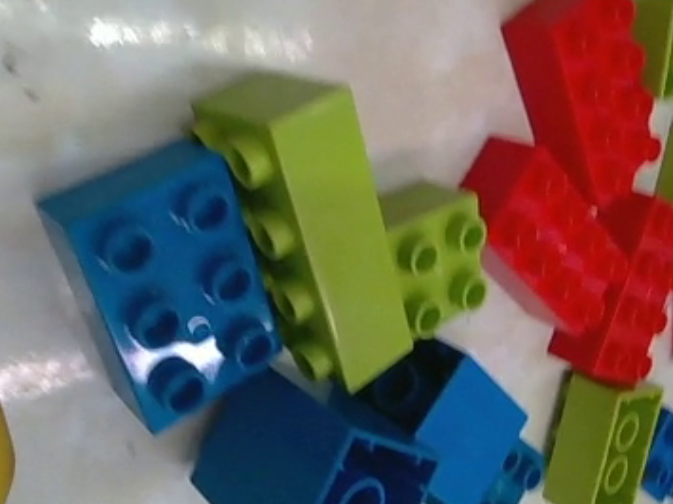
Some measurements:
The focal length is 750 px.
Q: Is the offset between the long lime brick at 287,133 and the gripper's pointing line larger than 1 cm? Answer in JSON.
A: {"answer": true}
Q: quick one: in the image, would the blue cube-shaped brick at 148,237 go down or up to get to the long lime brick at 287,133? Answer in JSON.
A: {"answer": "up"}
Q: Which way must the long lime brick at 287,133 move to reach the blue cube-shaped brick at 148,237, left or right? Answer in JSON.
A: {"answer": "left"}
